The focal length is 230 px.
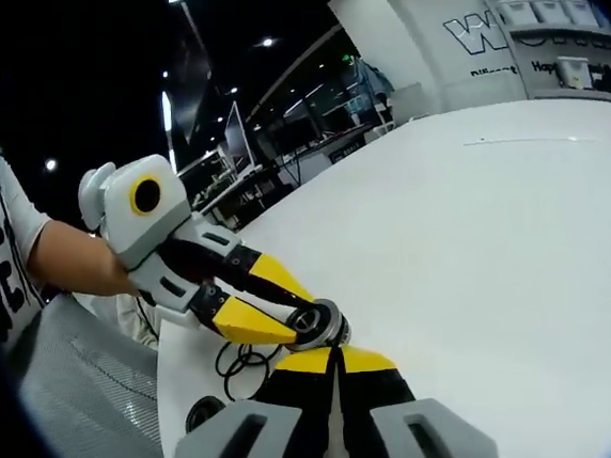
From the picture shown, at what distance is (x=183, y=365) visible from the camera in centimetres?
18.7

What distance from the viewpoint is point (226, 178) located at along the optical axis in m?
3.74

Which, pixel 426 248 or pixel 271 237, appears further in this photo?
pixel 271 237

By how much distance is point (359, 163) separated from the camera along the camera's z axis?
1.801ft

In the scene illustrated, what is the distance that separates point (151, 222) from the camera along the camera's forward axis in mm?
139

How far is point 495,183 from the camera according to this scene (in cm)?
17.0

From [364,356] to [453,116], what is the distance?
845 millimetres

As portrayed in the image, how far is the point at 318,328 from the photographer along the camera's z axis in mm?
122

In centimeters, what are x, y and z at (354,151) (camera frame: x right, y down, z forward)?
(46.6, -77.7, 210.7)

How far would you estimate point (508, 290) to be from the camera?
0.269ft

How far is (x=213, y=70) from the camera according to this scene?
459 millimetres

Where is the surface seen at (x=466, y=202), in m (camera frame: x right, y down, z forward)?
(0.151, -0.028, 0.174)

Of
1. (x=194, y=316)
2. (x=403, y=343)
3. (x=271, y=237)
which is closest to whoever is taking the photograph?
(x=403, y=343)

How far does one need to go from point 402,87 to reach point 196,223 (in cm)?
246.8

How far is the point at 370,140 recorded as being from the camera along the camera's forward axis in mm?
2115

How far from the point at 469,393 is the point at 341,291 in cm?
12.1

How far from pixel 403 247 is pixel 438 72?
2.37 metres

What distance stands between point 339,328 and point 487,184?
21.0 cm

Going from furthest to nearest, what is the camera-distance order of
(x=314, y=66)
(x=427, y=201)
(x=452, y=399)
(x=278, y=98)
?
(x=278, y=98)
(x=314, y=66)
(x=427, y=201)
(x=452, y=399)

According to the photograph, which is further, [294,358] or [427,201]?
[427,201]

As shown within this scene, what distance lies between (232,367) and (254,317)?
73 millimetres

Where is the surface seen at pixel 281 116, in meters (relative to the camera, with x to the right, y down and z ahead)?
(-0.524, -2.256, 4.146)

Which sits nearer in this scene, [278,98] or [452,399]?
[452,399]
